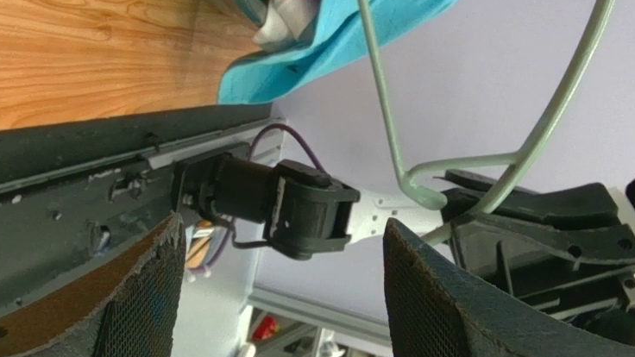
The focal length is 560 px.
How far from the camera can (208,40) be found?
50.9 cm

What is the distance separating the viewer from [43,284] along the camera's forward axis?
1.117 feet

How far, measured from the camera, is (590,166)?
0.82 meters

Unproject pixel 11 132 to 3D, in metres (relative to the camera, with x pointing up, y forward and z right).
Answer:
(0.025, 0.287, -0.163)

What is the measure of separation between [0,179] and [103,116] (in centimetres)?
9.0

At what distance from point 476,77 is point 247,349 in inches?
22.90

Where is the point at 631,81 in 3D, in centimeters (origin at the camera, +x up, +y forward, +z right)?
(13.5, 79.0, 43.4)

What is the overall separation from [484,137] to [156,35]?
1.857ft

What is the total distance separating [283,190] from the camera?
0.54 metres

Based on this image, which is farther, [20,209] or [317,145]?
[317,145]

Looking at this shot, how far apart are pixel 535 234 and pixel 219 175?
1.114 feet

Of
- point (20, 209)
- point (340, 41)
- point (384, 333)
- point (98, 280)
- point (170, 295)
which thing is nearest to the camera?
point (98, 280)

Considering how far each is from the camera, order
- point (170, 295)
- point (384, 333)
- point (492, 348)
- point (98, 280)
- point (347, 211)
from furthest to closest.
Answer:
point (384, 333) → point (347, 211) → point (170, 295) → point (98, 280) → point (492, 348)

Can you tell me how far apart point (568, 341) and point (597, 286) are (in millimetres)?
300

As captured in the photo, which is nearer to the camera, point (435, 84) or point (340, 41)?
point (340, 41)

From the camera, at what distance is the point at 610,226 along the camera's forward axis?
34.0 cm

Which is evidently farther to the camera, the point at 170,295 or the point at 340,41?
the point at 340,41

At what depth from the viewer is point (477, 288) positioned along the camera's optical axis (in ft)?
0.32

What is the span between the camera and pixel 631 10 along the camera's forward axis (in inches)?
30.48

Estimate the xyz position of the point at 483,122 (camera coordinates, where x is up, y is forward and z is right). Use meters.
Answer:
(0.084, 0.836, 0.243)

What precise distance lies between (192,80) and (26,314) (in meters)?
0.44

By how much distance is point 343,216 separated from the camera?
22.04 inches

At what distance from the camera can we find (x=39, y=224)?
0.33 meters
